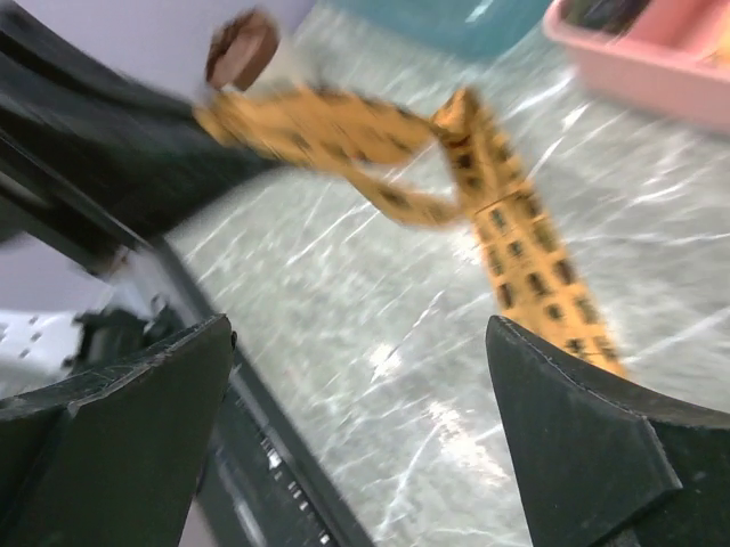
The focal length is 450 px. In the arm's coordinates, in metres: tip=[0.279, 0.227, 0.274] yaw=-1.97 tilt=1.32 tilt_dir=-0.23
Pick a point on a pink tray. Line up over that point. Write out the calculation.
Pink tray: pixel (655, 67)
Spot straight below the gripper: (552, 402)
Gap right in the picture ≈ 0.120 m
Gap up in the picture ≈ 0.218 m
Picture right, in the arm's axes = (cos(yaw), sin(yaw)) = (cos(-1.97), sin(-1.97)) = (-0.389, -0.921)
Picture up, in the arm's axes = (-sin(yaw), cos(yaw)) = (0.921, -0.389)
Move = gap right * picture right + gap up * picture up = 0.120 * (-0.389, -0.921) + 0.218 * (0.921, -0.389) = (0.154, -0.195) m
New position = tip + move = (0.279, 0.227) + (0.154, -0.195) = (0.433, 0.032) m
Distance to move = sqrt(0.154^2 + (-0.195)^2) = 0.248 m
Lined up already (within 0.02 m)? 0.248 >= 0.02, so no
